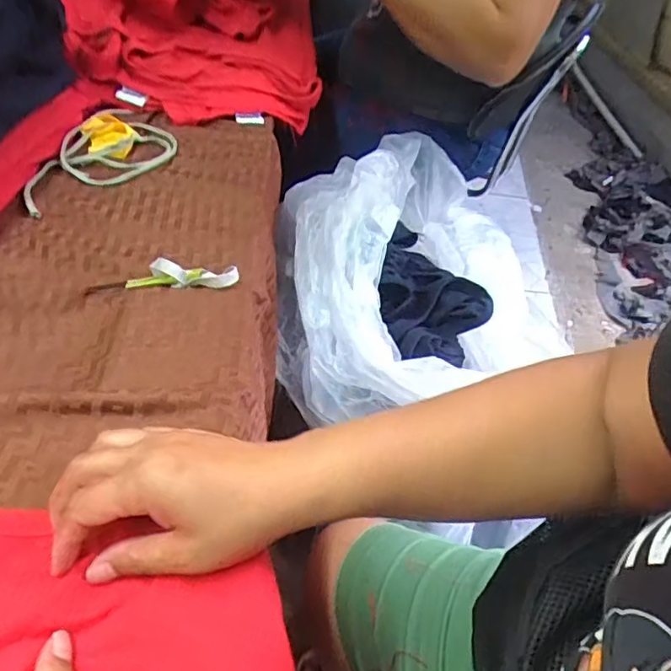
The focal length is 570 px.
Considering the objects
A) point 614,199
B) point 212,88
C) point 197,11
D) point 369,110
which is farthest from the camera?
point 614,199

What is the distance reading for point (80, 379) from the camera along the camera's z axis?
1.333ft

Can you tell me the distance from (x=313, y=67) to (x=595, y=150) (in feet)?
5.651

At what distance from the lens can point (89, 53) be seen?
67.0cm

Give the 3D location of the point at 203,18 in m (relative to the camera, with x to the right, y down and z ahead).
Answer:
(-0.186, -0.447, 0.800)

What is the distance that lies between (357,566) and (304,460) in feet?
0.867

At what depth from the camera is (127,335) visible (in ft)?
1.398

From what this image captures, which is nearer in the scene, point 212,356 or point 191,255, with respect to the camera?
point 212,356

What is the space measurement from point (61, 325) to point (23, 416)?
0.321 feet

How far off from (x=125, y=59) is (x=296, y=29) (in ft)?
0.976

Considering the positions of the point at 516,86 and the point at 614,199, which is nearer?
the point at 516,86

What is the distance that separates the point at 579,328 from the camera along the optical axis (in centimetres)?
144.5

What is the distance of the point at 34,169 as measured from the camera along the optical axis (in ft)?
1.884

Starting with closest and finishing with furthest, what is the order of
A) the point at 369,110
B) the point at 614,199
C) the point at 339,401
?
1. the point at 339,401
2. the point at 369,110
3. the point at 614,199

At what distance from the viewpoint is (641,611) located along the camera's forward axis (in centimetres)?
19.7

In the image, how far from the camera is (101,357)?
0.414 meters

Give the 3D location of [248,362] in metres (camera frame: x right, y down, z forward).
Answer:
(-0.065, 0.020, 0.420)

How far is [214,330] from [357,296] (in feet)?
0.478

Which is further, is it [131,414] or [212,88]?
[212,88]

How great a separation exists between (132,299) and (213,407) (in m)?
0.134

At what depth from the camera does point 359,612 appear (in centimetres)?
50.3

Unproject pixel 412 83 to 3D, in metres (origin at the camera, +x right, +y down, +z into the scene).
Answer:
(0.121, -0.396, 0.892)

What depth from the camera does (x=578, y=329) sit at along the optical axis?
1.435 metres
